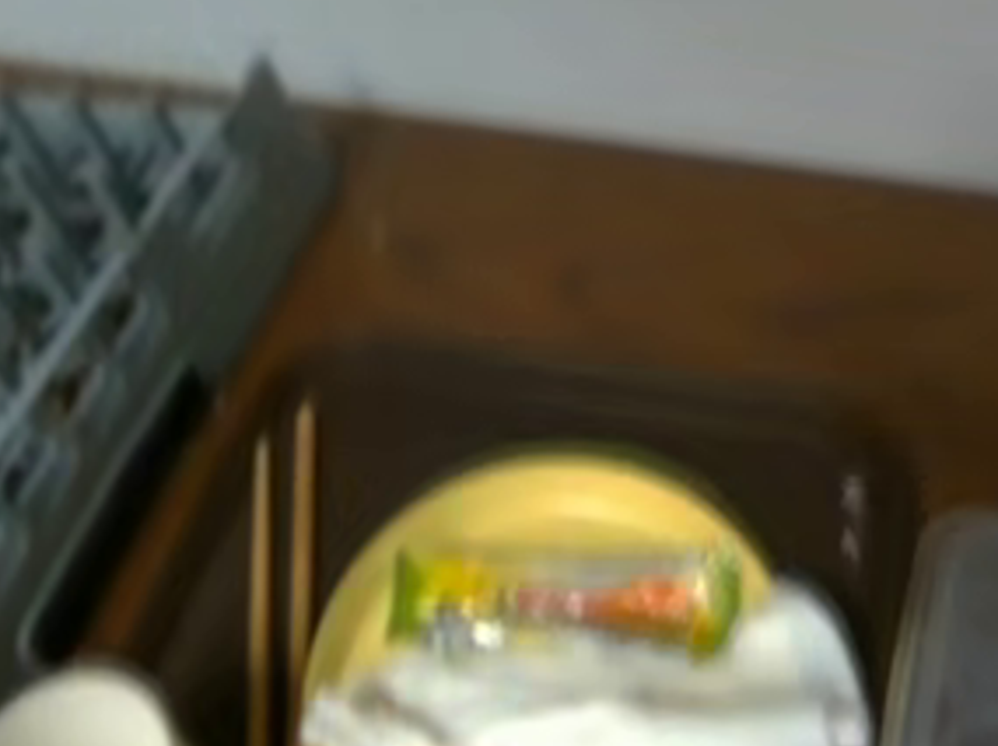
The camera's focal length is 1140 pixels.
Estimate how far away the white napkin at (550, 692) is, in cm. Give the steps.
True size ~ 18.9 cm
Endpoints: (356, 685), (864, 704)
Apparent size = sqrt((864 - 356)**2 + (704 - 685)**2) = 508 px
Distance from the camera = focal length * true size / apparent size = 1140 * 18.9 / 508 = 42.4 cm
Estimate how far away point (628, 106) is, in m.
0.64
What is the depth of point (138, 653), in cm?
48.1
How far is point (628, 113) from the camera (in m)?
0.65
